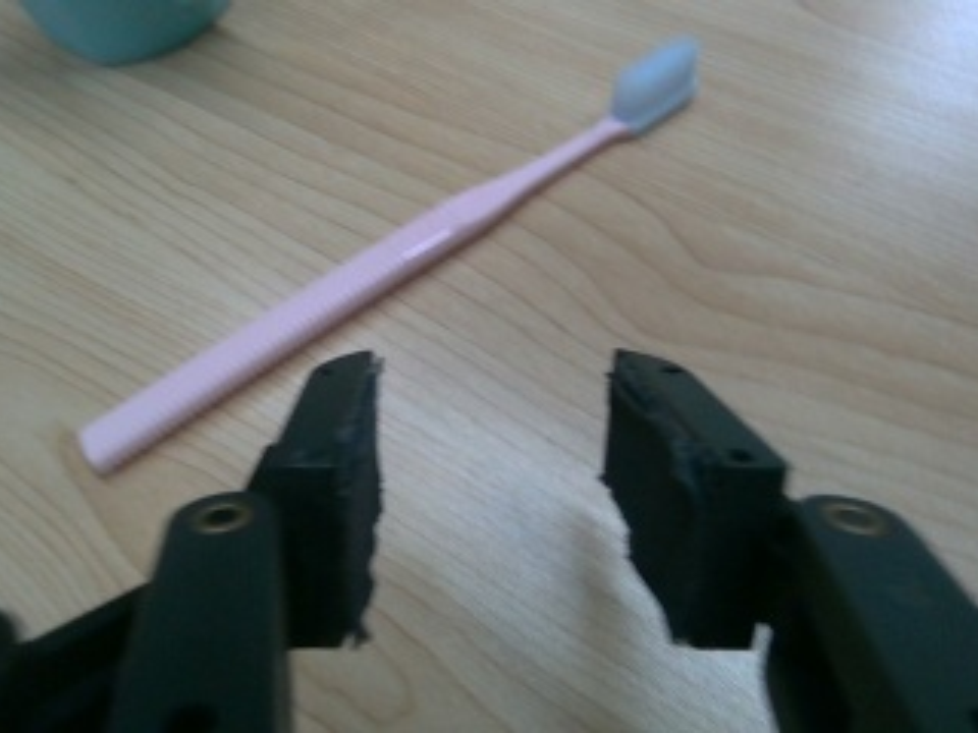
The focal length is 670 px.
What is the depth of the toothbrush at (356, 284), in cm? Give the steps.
Actual size ≈ 19.2 cm
Edges: (89, 462), (695, 61)
Size in the image = √((695 - 89)² + (462 - 61)²) = 727 px
Distance from the camera = focal length × actual size / size in the image = 670 × 19.2 / 727 = 17.7 cm
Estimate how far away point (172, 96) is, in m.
0.220
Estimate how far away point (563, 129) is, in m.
0.191
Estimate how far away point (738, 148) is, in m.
0.181
